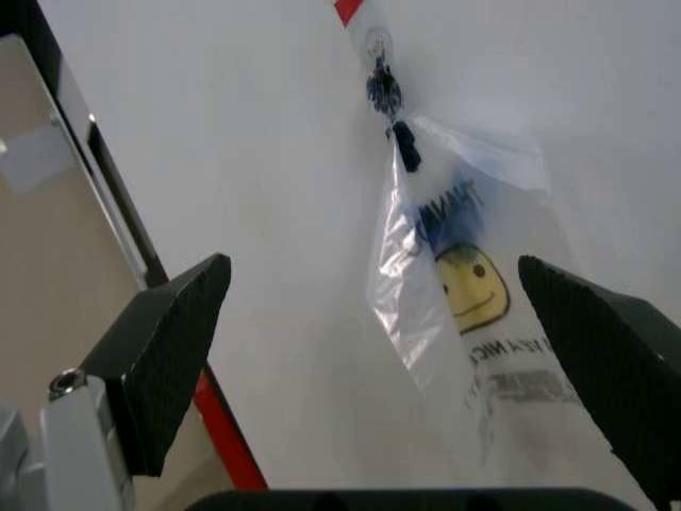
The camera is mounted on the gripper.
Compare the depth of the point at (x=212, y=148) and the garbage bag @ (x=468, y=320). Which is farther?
The point at (x=212, y=148), by depth.
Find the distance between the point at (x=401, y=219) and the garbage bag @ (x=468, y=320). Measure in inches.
Just about 5.1 inches.
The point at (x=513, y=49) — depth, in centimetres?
Estimated at 32.6 centimetres.
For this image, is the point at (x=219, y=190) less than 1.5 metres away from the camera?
yes
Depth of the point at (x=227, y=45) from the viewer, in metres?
Estimated at 0.548 metres.
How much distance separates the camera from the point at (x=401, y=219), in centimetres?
Somewhere near 45.7 centimetres.
